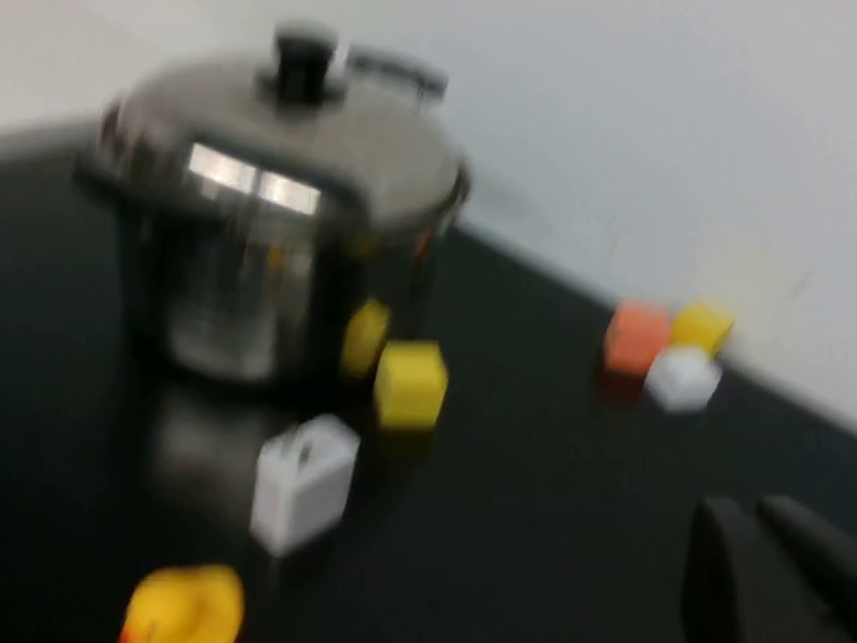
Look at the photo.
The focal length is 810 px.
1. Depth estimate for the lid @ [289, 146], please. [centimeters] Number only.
45.0
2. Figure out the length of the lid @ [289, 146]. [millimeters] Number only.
208
